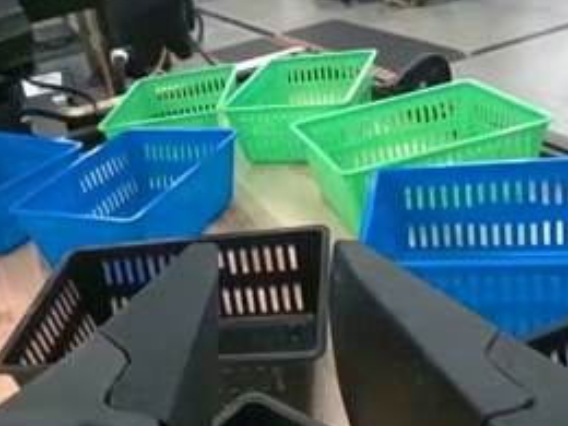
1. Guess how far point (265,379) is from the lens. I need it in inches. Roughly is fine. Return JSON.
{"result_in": 13}
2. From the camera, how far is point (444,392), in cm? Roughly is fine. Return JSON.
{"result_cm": 7}
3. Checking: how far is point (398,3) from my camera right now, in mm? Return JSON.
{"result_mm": 3963}
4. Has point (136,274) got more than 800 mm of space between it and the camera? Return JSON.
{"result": false}
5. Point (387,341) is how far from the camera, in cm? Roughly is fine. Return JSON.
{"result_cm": 8}
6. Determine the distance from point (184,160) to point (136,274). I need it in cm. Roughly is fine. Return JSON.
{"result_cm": 24}
